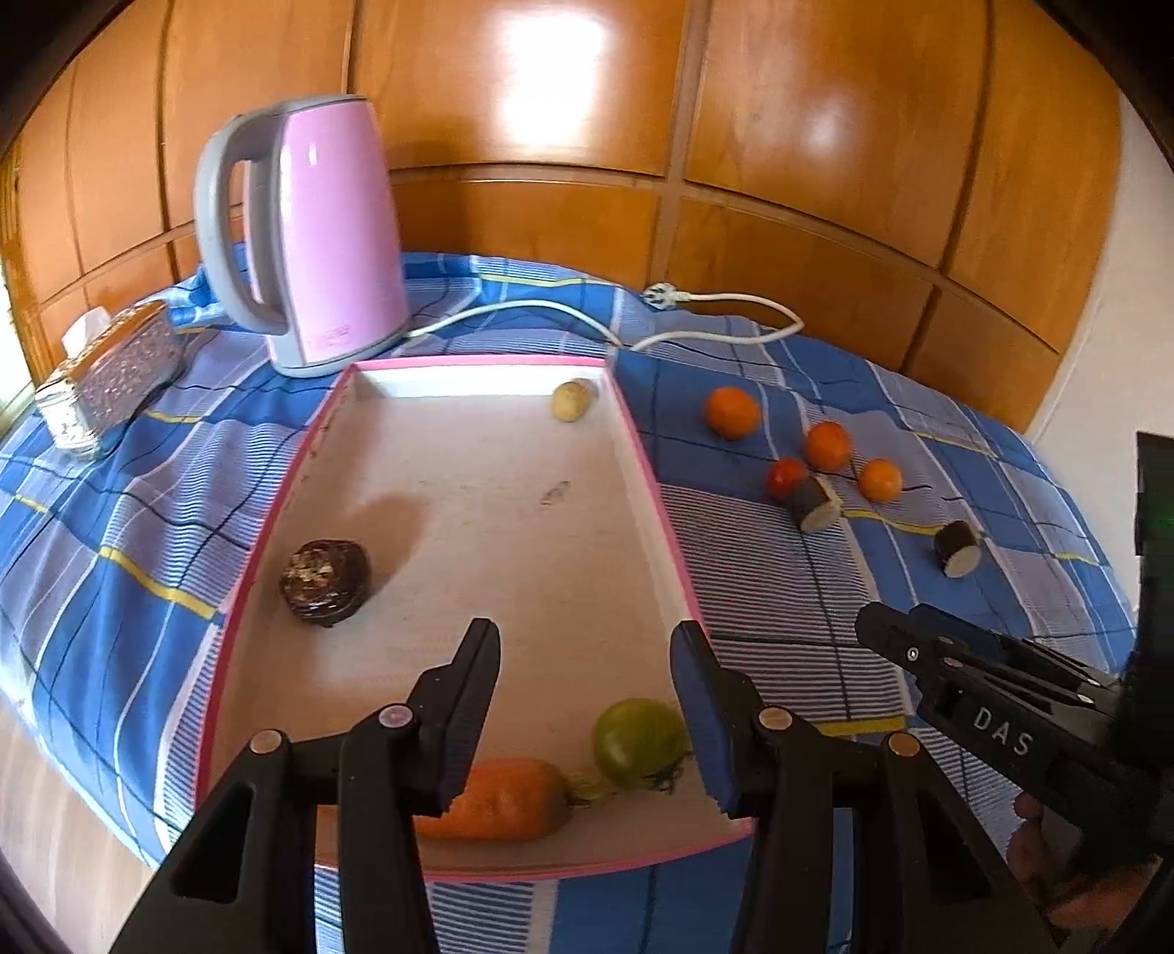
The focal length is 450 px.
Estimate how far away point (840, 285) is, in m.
0.448
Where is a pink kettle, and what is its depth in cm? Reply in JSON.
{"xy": [316, 235], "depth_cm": 24.8}
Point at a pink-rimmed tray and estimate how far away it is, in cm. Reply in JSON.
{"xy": [654, 508], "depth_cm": 21.5}
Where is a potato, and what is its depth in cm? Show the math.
Position in the image: (574, 400)
Edge pixels: (551, 410), (596, 388)
Size in pixels = sqrt((596 - 551)**2 + (410 - 388)**2) = 50 px
Real size ~ 3.4 cm
Distance from the camera = focal length * real size / size in pixels = 450 * 3.4 / 50 = 30.6 cm
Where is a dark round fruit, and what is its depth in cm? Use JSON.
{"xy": [322, 581], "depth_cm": 16.4}
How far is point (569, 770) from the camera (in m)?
0.147
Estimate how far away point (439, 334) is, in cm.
37.3
